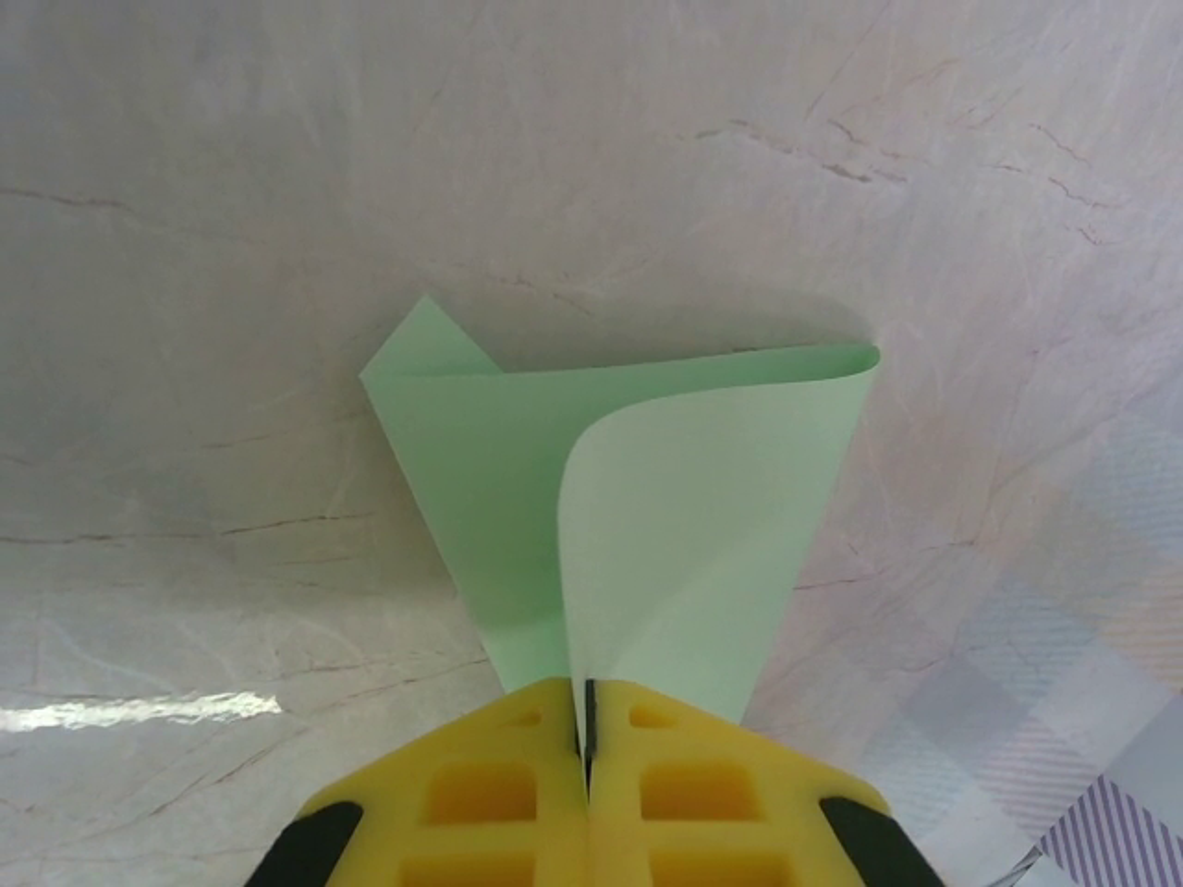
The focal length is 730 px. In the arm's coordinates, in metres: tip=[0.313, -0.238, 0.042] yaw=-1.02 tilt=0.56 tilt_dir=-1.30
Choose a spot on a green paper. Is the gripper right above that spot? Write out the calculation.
Green paper: at (692, 470)
Going straight down, the gripper lands at: (504, 603)
Offset right in the picture ≈ 0.033 m
Offset up in the picture ≈ 0.012 m
Picture right, in the arm's axes = (cos(yaw), sin(yaw)) = (cos(-1.02), sin(-1.02)) = (0.523, -0.852)
Picture up, in the arm's axes = (-sin(yaw), cos(yaw)) = (0.852, 0.523)
Move = offset right × picture right + offset up × picture up = 0.033 × (0.523, -0.852) + 0.012 × (0.852, 0.523) = (0.027, -0.022) m
Target = tip + move = (0.313, -0.238) + (0.027, -0.022) = (0.340, -0.260) m
Distance to move = √(0.027² + (-0.022)²) = 0.035 m
Lined up (within 0.02 m)? 0.035 ≥ 0.02, so no
